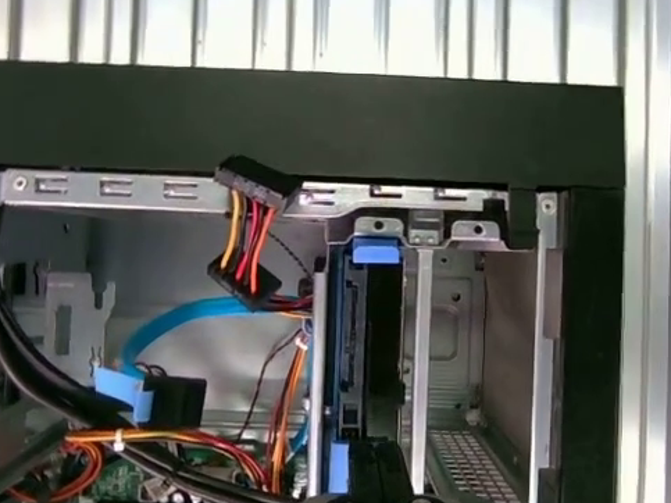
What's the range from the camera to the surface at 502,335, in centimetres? 29.4 centimetres.
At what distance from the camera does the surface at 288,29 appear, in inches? It's 14.1 inches away.
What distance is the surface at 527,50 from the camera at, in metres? That's 0.359 metres.
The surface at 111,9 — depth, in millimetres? It's about 359 millimetres away.
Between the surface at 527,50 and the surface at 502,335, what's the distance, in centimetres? About 19.4 centimetres apart.
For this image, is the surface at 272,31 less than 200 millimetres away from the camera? no
